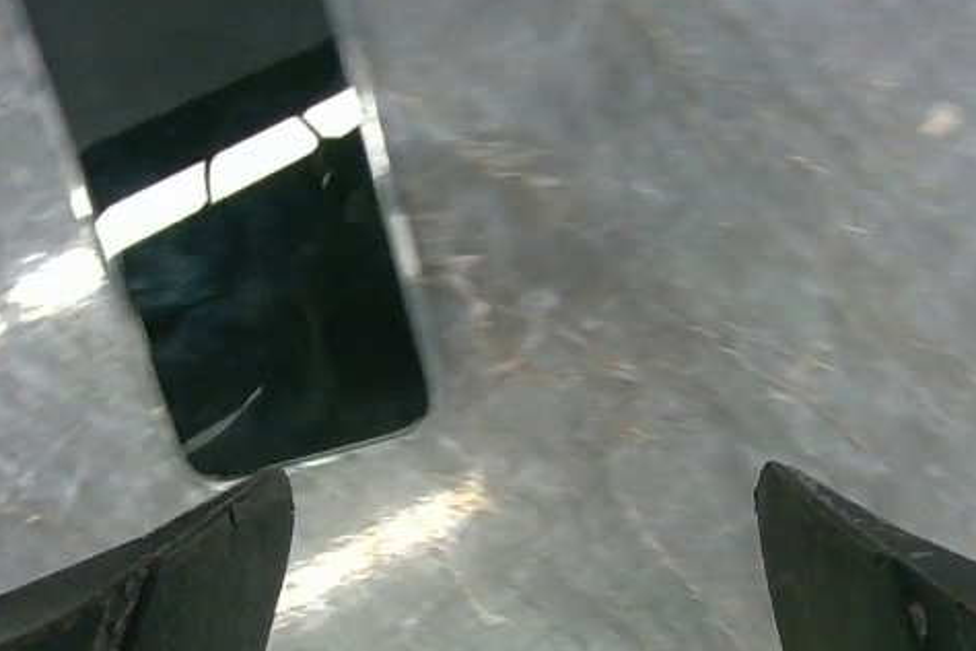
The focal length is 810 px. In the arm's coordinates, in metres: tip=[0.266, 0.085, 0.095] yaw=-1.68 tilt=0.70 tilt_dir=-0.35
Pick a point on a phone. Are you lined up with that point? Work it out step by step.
Phone: pixel (254, 237)
Spot straight below the gripper: (469, 395)
Offset right in the image ≈ -0.056 m
Offset up in the image ≈ 0.045 m
Image right, in the arm's axes = (cos(yaw), sin(yaw)) = (cos(-1.68), sin(-1.68)) = (-0.109, -0.994)
Image up, in the arm's axes = (-sin(yaw), cos(yaw)) = (0.994, -0.109)
Move = offset right × image right + offset up × image up = -0.056 × (-0.109, -0.994) + 0.045 × (0.994, -0.109) = (0.051, 0.051) m
Target = tip + move = (0.266, 0.085) + (0.051, 0.051) = (0.317, 0.136) m
Distance to move = √(0.051² + 0.051²) = 0.072 m
Lined up (within 0.02 m)? 0.072 ≥ 0.02, so no
